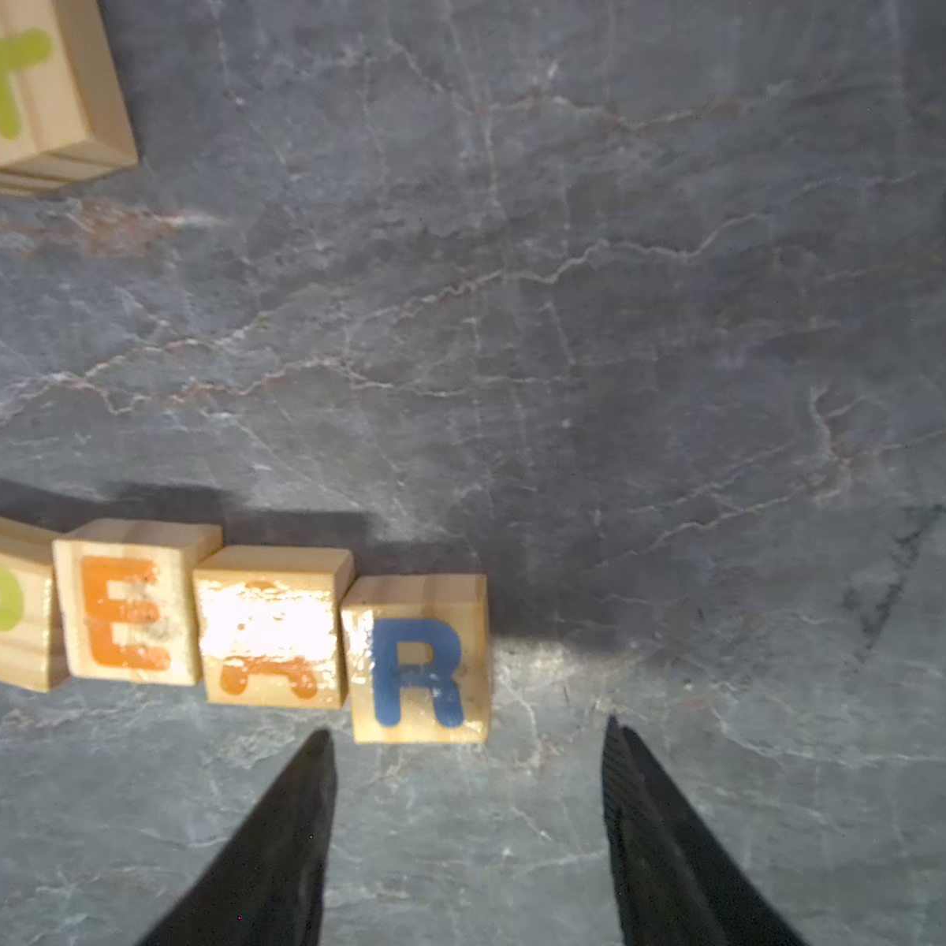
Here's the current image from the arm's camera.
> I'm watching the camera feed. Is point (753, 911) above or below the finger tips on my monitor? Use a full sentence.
Point (753, 911) appears below the finger tips in the picture.
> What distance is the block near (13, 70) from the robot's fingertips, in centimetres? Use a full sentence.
Right now, the block near (13, 70) is 14.0 centimetres from the gripper tips.
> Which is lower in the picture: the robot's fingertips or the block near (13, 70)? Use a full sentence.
In the picture, the robot's fingertips appear lower than the block near (13, 70).
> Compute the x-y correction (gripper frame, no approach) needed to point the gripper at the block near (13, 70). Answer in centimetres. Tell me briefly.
Move 8.0 centimetres to the left and 10.4 centimetres up.
